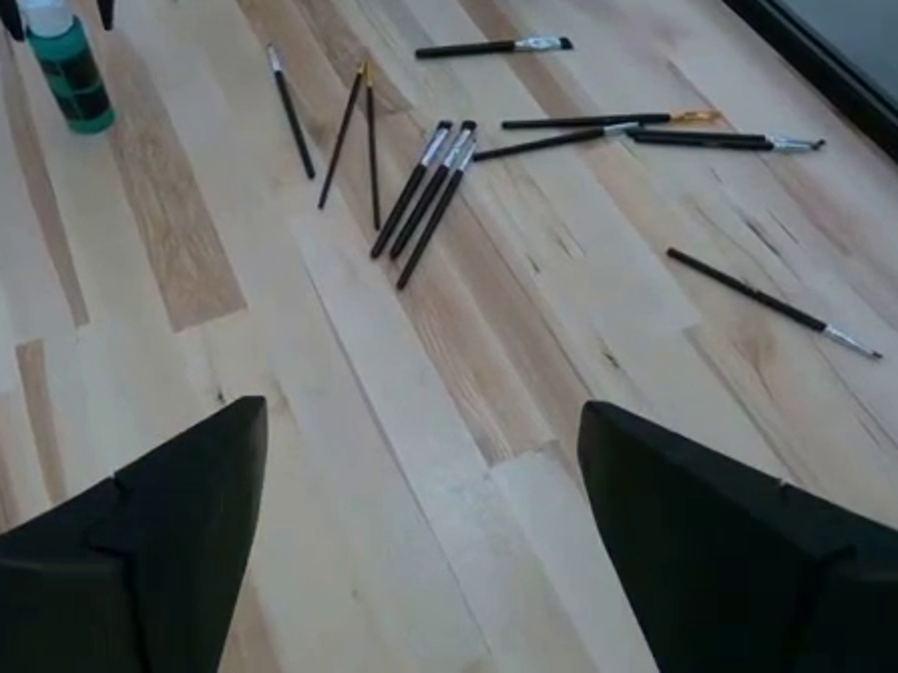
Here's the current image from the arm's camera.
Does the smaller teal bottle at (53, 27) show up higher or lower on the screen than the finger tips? higher
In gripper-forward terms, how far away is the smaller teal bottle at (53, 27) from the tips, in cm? about 33.3 cm
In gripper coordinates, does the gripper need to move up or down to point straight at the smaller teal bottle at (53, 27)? up
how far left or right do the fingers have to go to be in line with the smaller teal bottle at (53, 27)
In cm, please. 20.0 cm to the left
